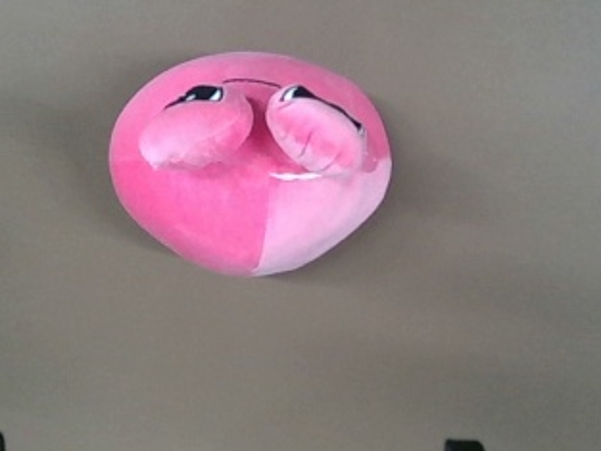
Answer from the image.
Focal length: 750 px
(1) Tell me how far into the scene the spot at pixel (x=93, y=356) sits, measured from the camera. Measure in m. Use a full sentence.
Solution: The camera is separated from the spot at pixel (x=93, y=356) by 0.602m.
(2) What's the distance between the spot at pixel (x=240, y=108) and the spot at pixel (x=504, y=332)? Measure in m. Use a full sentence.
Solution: A string stretched from the spot at pixel (x=240, y=108) to the spot at pixel (x=504, y=332) would measure 0.326m.
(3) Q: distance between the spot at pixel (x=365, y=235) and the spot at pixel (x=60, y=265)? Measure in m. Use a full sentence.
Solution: The estimated distance from the spot at pixel (x=60, y=265) to the spot at pixel (x=365, y=235) is 0.241m.
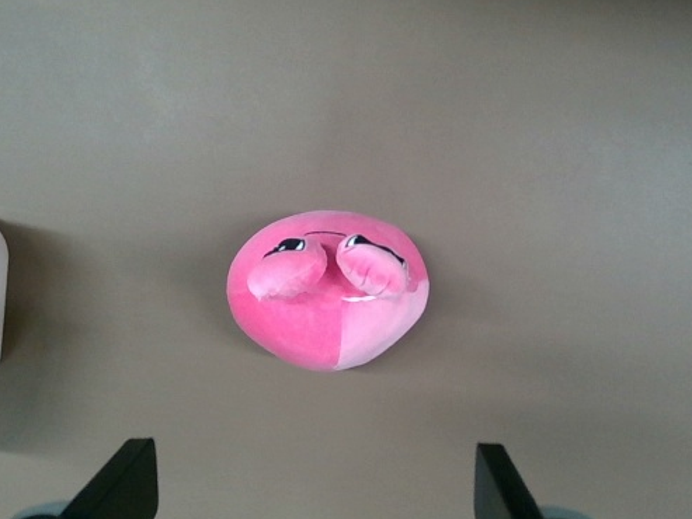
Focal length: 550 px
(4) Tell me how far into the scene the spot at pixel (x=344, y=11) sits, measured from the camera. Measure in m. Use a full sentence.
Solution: The camera is separated from the spot at pixel (x=344, y=11) by 0.542m.
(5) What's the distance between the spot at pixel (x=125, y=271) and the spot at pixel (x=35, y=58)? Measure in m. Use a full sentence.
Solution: A string stretched from the spot at pixel (x=125, y=271) to the spot at pixel (x=35, y=58) would measure 0.236m.
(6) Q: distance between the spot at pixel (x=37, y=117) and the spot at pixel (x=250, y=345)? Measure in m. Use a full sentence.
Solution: The estimated distance from the spot at pixel (x=250, y=345) to the spot at pixel (x=37, y=117) is 0.326m.
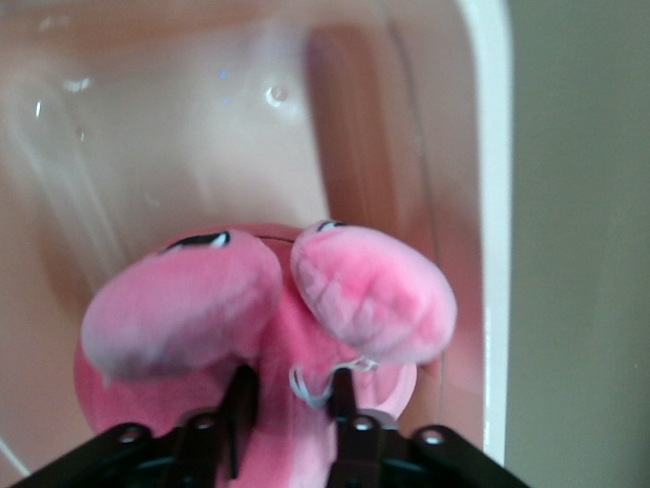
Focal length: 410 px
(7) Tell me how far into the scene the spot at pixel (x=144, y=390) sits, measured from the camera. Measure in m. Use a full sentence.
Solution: The camera is separated from the spot at pixel (x=144, y=390) by 0.155m.
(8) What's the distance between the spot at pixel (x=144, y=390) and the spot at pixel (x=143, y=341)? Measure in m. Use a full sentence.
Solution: A string stretched from the spot at pixel (x=144, y=390) to the spot at pixel (x=143, y=341) would measure 0.032m.
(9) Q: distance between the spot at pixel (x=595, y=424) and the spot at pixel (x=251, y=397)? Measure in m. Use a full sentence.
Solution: The estimated distance from the spot at pixel (x=251, y=397) to the spot at pixel (x=595, y=424) is 0.468m.
